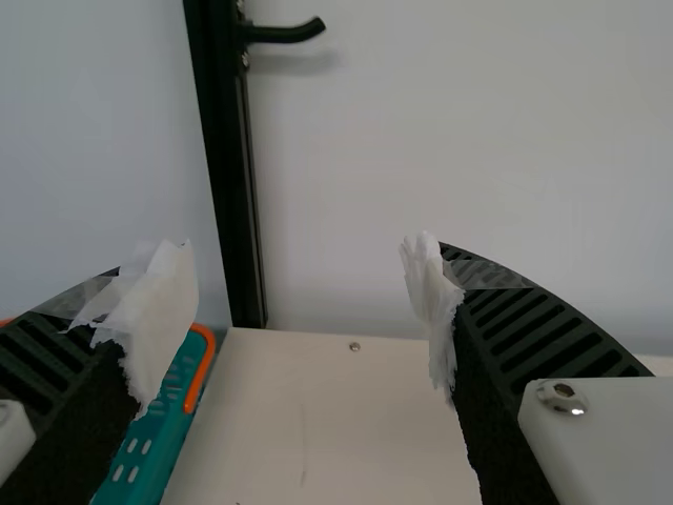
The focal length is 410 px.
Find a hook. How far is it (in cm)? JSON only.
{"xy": [289, 35], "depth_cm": 37.8}
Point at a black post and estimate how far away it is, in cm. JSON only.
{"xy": [223, 158], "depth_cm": 43.4}
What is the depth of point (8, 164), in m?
0.512
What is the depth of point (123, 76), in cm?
44.3
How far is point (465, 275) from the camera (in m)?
0.104
